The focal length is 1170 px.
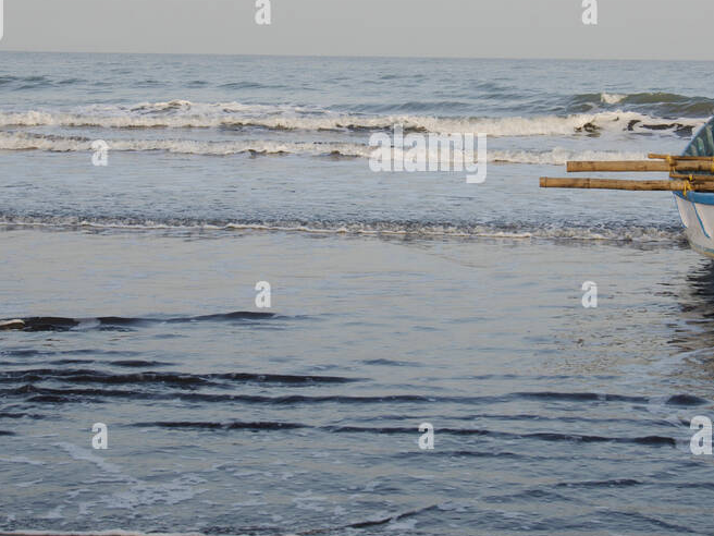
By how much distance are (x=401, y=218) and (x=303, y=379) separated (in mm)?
8890

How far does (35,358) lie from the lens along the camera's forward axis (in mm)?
8304

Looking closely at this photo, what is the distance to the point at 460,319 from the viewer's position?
9.75 metres

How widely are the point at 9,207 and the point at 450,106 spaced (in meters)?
27.8

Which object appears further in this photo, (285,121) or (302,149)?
(285,121)

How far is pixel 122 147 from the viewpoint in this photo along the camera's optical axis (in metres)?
27.7

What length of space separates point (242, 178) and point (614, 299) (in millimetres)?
11757

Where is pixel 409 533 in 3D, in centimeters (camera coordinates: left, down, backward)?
(-23, 112, -504)

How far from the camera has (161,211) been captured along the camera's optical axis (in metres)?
16.9

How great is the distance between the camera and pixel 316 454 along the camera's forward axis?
615 cm

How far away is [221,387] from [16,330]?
2.43 m

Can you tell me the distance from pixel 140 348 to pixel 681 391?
3.84 meters

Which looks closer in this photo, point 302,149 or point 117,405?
point 117,405

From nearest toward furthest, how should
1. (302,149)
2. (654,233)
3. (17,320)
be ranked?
1. (17,320)
2. (654,233)
3. (302,149)

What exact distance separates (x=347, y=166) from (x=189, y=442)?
59.9ft

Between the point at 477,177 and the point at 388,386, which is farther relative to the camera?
the point at 477,177

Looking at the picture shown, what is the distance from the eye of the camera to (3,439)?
21.3ft

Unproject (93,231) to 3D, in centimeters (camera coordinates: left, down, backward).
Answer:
(336, -47, -1520)

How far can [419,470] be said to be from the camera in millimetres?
5894

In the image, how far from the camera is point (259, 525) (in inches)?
202

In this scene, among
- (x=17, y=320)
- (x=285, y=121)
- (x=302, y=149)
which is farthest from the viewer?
(x=285, y=121)

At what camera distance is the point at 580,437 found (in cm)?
643

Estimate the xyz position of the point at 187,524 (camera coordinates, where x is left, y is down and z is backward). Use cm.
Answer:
(72, 110, -515)
